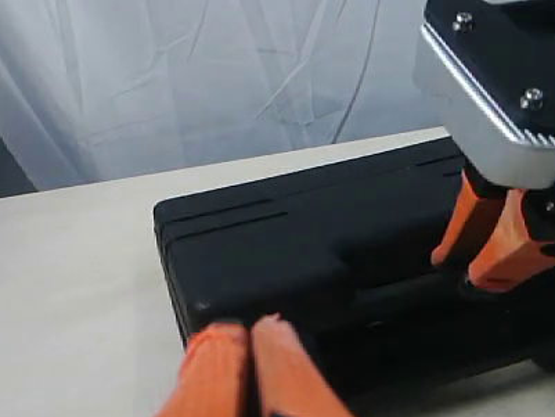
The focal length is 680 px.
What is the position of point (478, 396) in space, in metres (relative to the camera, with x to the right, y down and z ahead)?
(0.115, 0.108, 0.406)

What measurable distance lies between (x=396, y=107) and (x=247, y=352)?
0.704 metres

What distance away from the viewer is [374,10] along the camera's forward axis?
71.1 cm

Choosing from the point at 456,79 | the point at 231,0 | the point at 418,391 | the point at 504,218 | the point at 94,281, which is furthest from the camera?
the point at 231,0

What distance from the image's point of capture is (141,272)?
0.546 meters

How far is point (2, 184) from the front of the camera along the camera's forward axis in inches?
33.34

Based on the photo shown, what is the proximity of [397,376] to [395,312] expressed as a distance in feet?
0.112

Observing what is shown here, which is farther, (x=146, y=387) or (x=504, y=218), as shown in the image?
(x=146, y=387)

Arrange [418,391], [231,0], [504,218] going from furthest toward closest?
[231,0]
[418,391]
[504,218]

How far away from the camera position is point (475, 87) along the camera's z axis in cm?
22.1

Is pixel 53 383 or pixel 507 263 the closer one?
pixel 507 263

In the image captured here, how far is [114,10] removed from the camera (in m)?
0.670

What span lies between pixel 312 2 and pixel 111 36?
0.209m

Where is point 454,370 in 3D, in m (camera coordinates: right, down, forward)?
(0.097, 0.088, 0.383)

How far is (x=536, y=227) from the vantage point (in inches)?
10.85

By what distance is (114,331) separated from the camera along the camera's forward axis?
482mm

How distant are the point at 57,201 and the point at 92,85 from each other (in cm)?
13.4

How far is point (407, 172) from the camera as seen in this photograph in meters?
0.437

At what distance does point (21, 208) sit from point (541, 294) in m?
0.481

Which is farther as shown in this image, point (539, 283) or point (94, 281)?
point (94, 281)

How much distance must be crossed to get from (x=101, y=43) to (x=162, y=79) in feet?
0.240

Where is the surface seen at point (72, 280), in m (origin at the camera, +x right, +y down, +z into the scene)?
(-0.165, 0.058, 0.544)

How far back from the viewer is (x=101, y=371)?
1.471 feet
